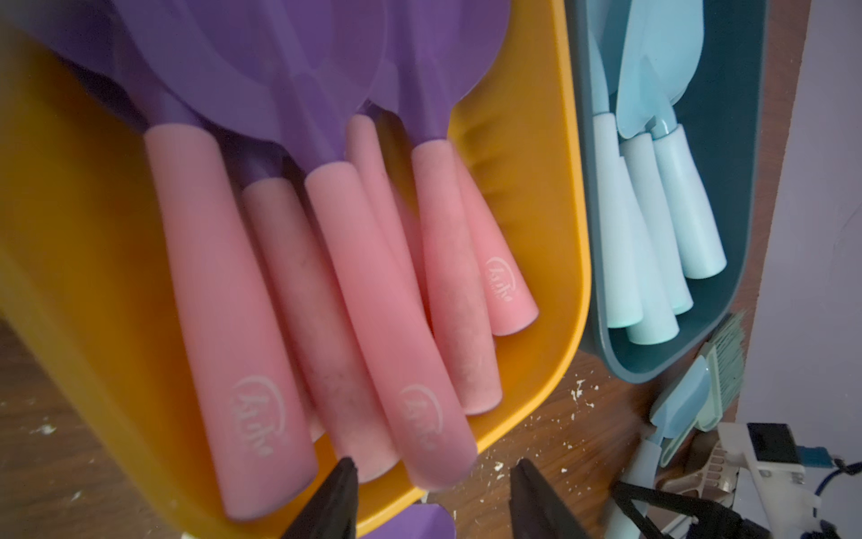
**Question:** Is it an upward or downward move in the gripper's image to point at the pink handle at <190, 197>?
**Answer:** Up.

**Question:** How far apart are the jaw tips and the yellow box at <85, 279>?
**Answer:** Approx. 0.106 m.

**Question:** My fingers need to get to the purple shovel at <274, 66>. Left or right, up or down, forward or back, by how much each?
**Answer:** 0.050 m to the left, 0.102 m up and 0.053 m forward.

**Question:** Where along the depth axis is the pink handle at <190, 197>, counting from the camera?
**Answer:** Approx. 0.086 m.

**Question:** Relative to my fingertips, how far to the side is the pink handle at <190, 197>?
**Answer:** 0.068 m to the left.

